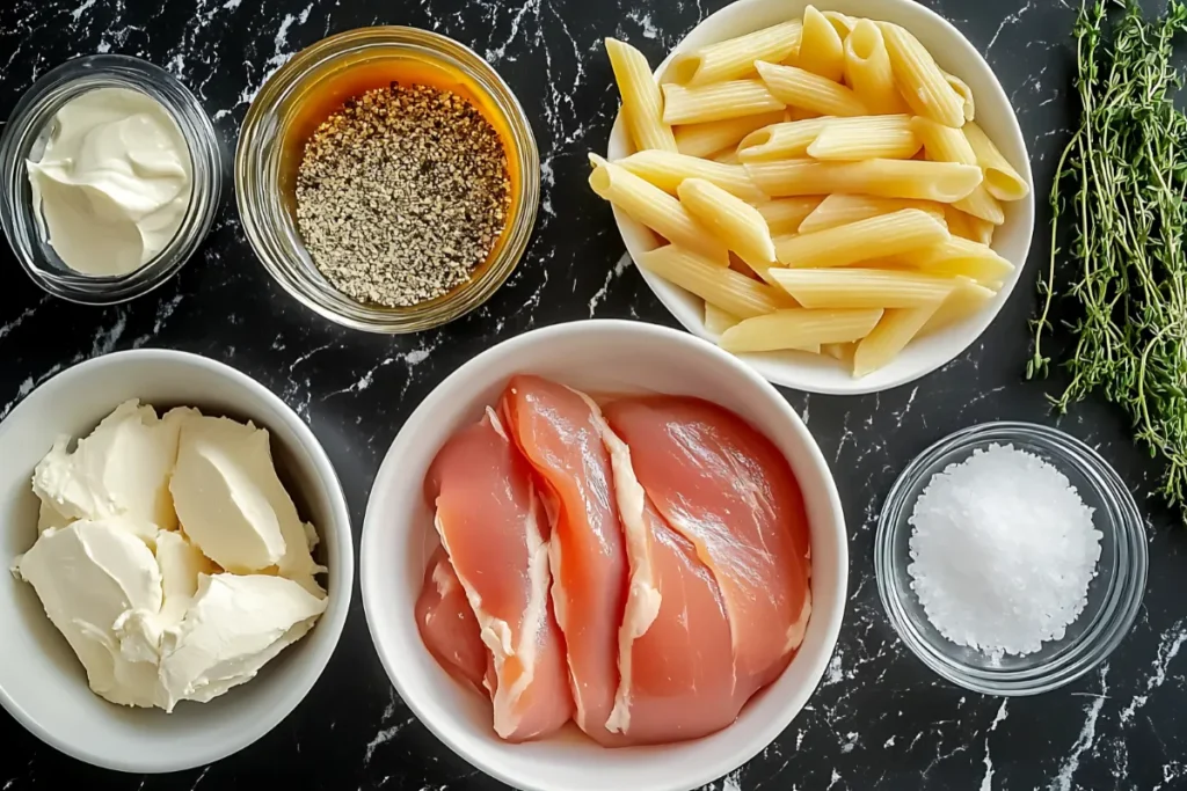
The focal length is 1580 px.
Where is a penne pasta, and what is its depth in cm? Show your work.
Pixel: (868, 178)
Opposite edges: (747, 170), (980, 181)
Span in the image = sqrt((980 - 747)^2 + (181 - 170)^2) = 233 px
Physical span ≈ 5.9 cm
Depth = focal length * physical span / span in the image = 1580 * 5.9 / 233 = 40.0 cm
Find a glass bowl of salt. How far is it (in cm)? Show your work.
Pixel: (1011, 557)
Opposite edges: (924, 453), (1099, 661)
Span in the image = sqrt((1099 - 924)^2 + (661 - 453)^2) = 272 px
Physical span ≈ 7.3 cm
Depth = focal length * physical span / span in the image = 1580 * 7.3 / 272 = 42.4 cm
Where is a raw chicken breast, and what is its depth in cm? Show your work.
Pixel: (576, 536)
Opposite edges: (551, 383), (611, 742)
Span in the image = sqrt((611 - 551)^2 + (742 - 383)^2) = 364 px
Physical span ≈ 8.9 cm
Depth = focal length * physical span / span in the image = 1580 * 8.9 / 364 = 38.6 cm
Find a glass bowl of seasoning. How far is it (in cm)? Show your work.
Pixel: (387, 178)
Opposite edges: (290, 61), (487, 297)
Span in the image = sqrt((487 - 290)^2 + (297 - 61)^2) = 307 px
Physical span ≈ 8.1 cm
Depth = focal length * physical span / span in the image = 1580 * 8.1 / 307 = 41.7 cm
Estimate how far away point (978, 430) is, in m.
0.426
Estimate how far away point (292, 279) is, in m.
0.414
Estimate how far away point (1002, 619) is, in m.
0.418
